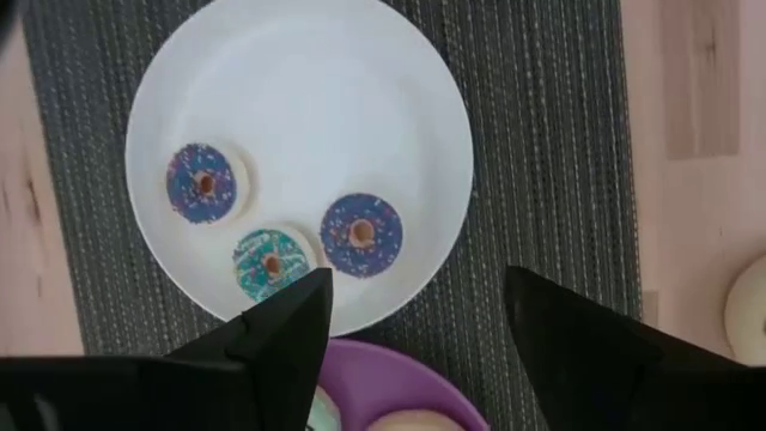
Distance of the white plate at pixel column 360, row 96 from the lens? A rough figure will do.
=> Maybe 23 centimetres.
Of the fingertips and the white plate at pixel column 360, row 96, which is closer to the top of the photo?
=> The white plate at pixel column 360, row 96 is closer to the top edge than the fingertips.
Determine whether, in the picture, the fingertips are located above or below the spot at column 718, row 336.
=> In the picture, the fingertips are above the spot at column 718, row 336.
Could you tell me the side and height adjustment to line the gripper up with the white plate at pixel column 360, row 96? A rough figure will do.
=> Shift it 3 centimetres left and 5 centimetres up.
